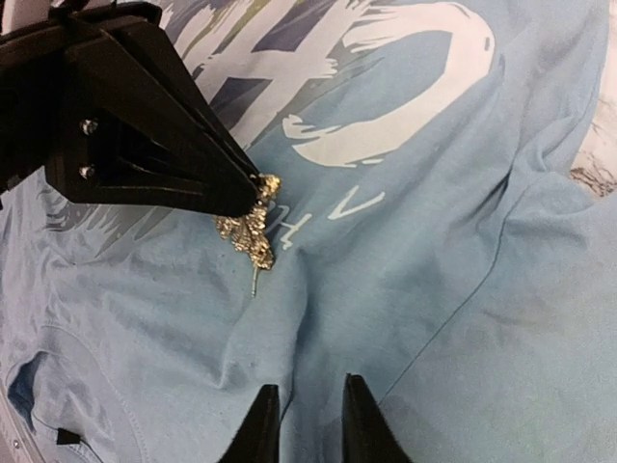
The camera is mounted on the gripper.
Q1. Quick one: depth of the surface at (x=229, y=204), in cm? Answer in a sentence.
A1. The surface at (x=229, y=204) lies at roughly 11.4 cm from the camera.

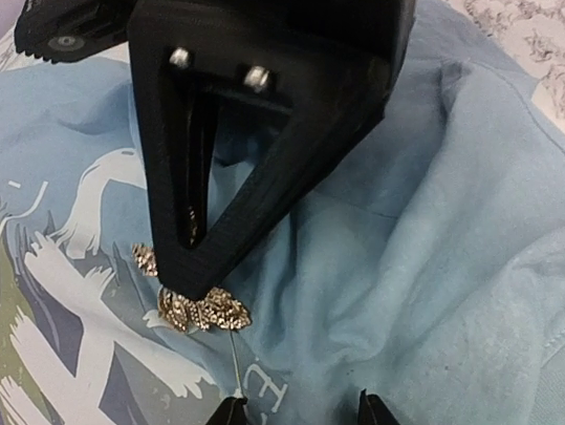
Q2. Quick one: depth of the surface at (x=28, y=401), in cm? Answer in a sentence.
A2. The surface at (x=28, y=401) lies at roughly 11.7 cm from the camera.

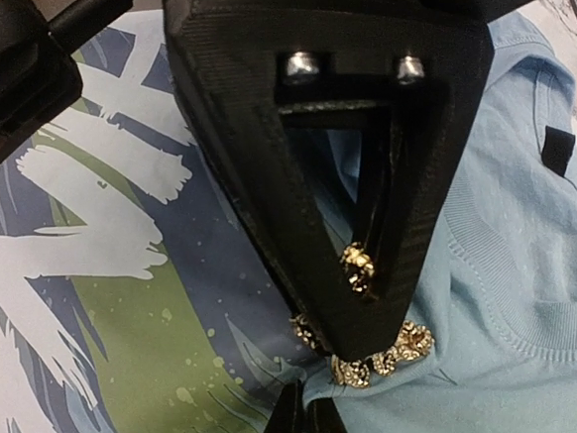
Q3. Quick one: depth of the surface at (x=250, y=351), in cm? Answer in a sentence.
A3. The surface at (x=250, y=351) lies at roughly 10.1 cm from the camera.

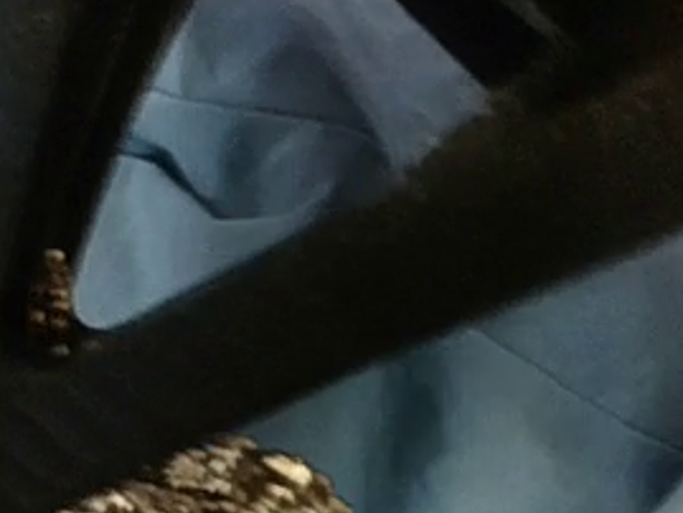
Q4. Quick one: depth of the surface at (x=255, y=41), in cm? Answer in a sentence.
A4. The surface at (x=255, y=41) lies at roughly 14.1 cm from the camera.

